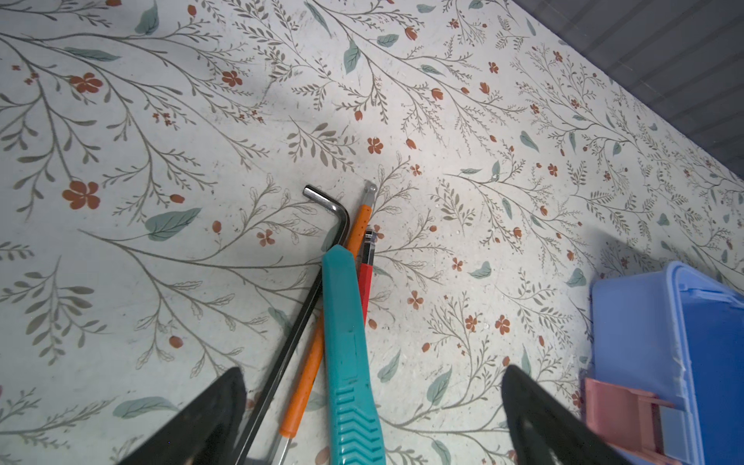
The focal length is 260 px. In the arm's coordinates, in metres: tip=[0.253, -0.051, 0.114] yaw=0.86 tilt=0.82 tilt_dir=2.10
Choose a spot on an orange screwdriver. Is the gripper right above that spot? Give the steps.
Orange screwdriver: pixel (298, 402)
Where the gripper would land: (327, 355)
Gap right in the image ~ -0.016 m
Gap up in the image ~ -0.027 m
Image right, in the arm's axes = (cos(yaw), sin(yaw)) = (cos(0.86), sin(0.86)) = (0.652, 0.758)
Image up, in the arm's axes = (-sin(yaw), cos(yaw)) = (-0.758, 0.652)
Move = gap right * image right + gap up * image up = -0.016 * (0.652, 0.758) + (-0.027) * (-0.758, 0.652) = (0.010, -0.030) m
Target = tip + move = (0.253, -0.051) + (0.010, -0.030) = (0.263, -0.081) m
Distance to move = sqrt(0.010**2 + (-0.030)**2) = 0.032 m
Lined up (within 0.02 m)? 0.032 >= 0.02, so no
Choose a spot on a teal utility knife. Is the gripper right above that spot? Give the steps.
Teal utility knife: pixel (357, 446)
Where the gripper would land: (327, 355)
Gap right in the image ~ 0.020 m
Gap up in the image ~ -0.050 m
Image right, in the arm's axes = (cos(yaw), sin(yaw)) = (cos(0.86), sin(0.86)) = (0.652, 0.758)
Image up, in the arm's axes = (-sin(yaw), cos(yaw)) = (-0.758, 0.652)
Move = gap right * image right + gap up * image up = 0.020 * (0.652, 0.758) + (-0.050) * (-0.758, 0.652) = (0.051, -0.017) m
Target = tip + move = (0.253, -0.051) + (0.051, -0.017) = (0.304, -0.068) m
Distance to move = sqrt(0.051**2 + (-0.017)**2) = 0.054 m
Lined up (within 0.02 m)? 0.054 >= 0.02, so no
